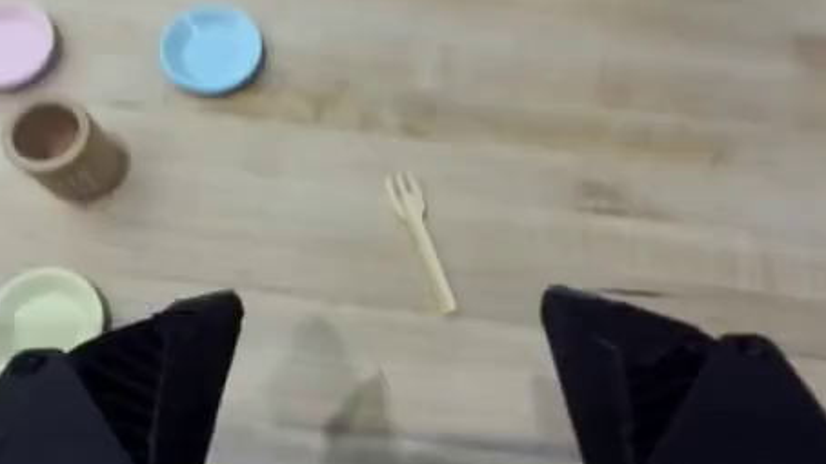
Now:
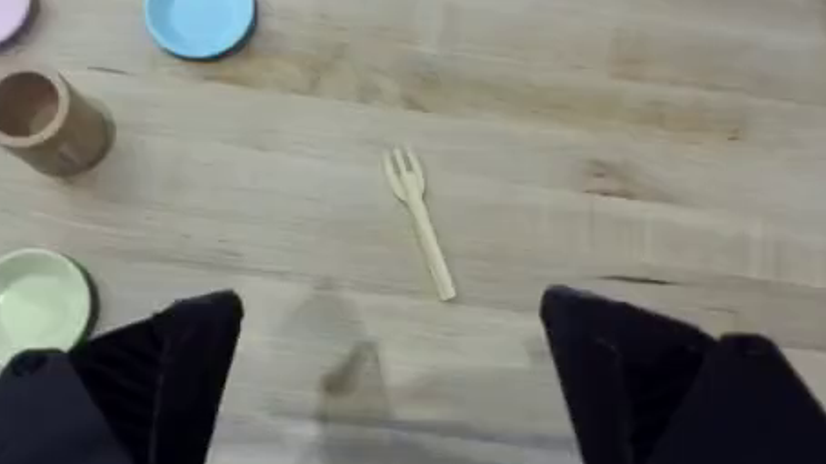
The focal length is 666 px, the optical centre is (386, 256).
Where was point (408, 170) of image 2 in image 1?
[408, 191]
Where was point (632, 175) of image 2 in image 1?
[622, 195]
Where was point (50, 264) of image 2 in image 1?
[64, 284]
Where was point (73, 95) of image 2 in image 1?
[92, 123]
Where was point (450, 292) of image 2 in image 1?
[451, 305]
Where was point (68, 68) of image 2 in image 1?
[88, 102]
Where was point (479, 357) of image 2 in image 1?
[481, 369]
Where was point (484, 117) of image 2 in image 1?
[480, 143]
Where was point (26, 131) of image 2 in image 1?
[47, 155]
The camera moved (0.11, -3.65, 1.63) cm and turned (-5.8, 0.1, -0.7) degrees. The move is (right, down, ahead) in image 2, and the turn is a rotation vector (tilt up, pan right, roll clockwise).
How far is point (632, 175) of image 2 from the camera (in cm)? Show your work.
In image 1: (622, 195)
Lens distortion: small
Corrected for the turn = (622, 195) rotated by (5.8, -0.1, 0.7) degrees = (625, 129)
Shift in y = 129 − 175 = -46 px
Pixels from centre = 129 − 256 = -127 px
Depth = (focal length × move down − pixels from centre × move ahead) / shift = (666 × (-3.65) − (-127) × 1.63) / (-46) = (-2430.9 − (-207.01)) / (-46) = -2223.89 / (-46) = 48.3 cm
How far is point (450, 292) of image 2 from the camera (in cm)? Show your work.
In image 1: (451, 305)
Lens distortion: small
Corrected for the turn = (451, 305) rotated by (5.8, -0.1, 0.7) degrees = (449, 238)
Shift in y = 238 − 292 = -54 px
Pixels from centre = 238 − 256 = -18 px
Depth = (focal length × move down − pixels from centre × move ahead) / shift = (666 × (-3.65) − (-18) × 1.63) / (-54) = (-2430.9 − (-29.34)) / (-54) = -2401.56 / (-54) = 44.5 cm
